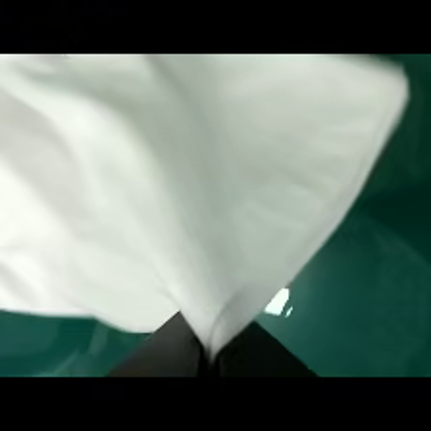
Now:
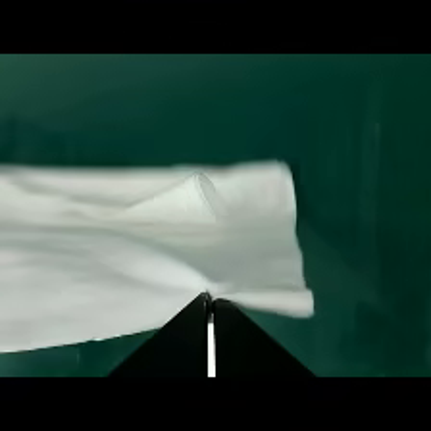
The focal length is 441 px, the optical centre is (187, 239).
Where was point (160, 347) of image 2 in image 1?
on the gripper
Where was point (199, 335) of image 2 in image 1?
on the gripper
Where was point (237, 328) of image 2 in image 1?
on the gripper
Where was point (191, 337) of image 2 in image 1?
on the gripper
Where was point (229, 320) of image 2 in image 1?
on the gripper
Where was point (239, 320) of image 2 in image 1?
on the gripper
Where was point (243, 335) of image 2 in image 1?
on the gripper
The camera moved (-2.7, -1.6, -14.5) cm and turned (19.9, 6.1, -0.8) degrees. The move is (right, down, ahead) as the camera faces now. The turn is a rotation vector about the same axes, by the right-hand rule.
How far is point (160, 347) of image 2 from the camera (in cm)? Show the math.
Match in image 1: it moves with the camera, so can't triangulate
Depth by eye ≈ 11.8 cm
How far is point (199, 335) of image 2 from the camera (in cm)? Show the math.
Match in image 1: it moves with the camera, so can't triangulate
Depth by eye ≈ 12.9 cm
